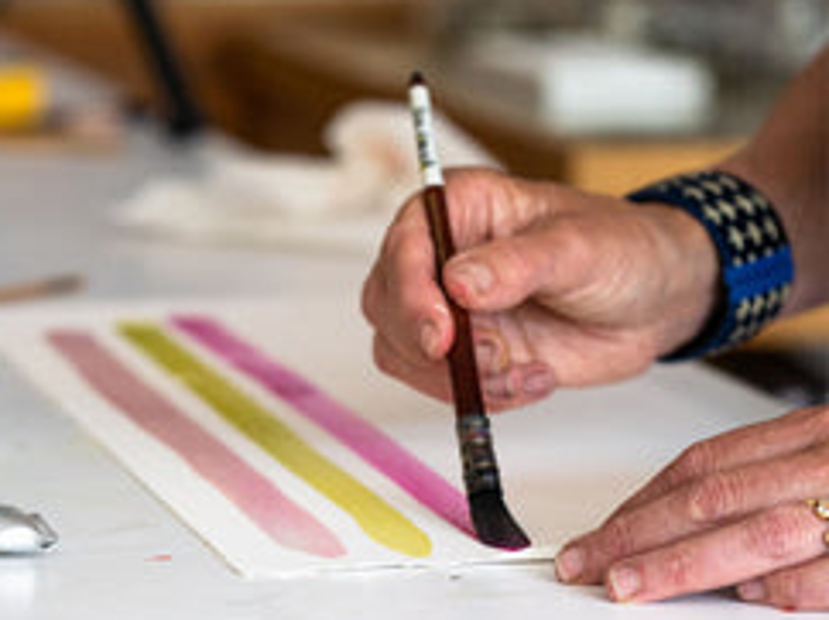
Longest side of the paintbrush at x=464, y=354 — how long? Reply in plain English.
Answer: around 0.5ft
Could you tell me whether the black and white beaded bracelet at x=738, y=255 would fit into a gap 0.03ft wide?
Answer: nope
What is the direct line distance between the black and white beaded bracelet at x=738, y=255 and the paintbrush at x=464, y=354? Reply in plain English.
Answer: ~0.6ft
